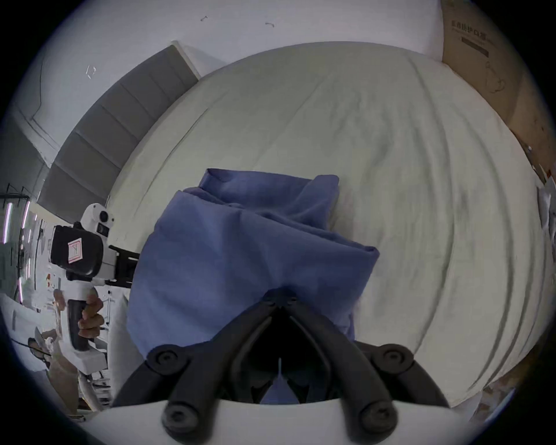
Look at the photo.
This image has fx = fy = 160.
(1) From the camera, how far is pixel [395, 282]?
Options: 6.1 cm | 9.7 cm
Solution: 9.7 cm
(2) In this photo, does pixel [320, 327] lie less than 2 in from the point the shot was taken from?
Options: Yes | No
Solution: No
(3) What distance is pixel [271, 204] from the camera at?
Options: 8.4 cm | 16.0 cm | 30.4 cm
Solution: 16.0 cm
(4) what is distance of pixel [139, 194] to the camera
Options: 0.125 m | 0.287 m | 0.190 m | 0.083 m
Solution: 0.287 m
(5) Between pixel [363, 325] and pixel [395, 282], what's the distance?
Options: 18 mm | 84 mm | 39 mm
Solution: 39 mm
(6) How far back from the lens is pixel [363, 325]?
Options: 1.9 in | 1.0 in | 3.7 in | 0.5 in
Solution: 3.7 in
